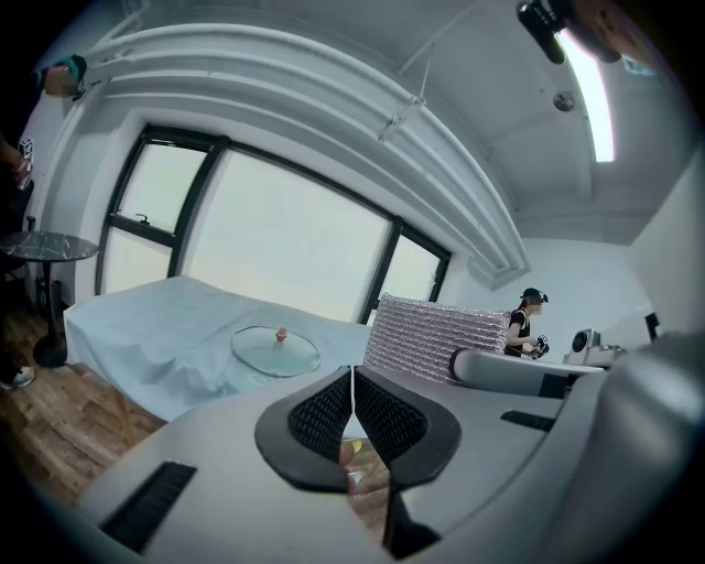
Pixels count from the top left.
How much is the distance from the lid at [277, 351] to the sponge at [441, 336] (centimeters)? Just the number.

53.7

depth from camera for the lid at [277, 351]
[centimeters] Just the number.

50.9

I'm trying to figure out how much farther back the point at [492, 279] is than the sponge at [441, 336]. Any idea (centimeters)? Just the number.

197.2

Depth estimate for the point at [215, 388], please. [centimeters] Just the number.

27.1

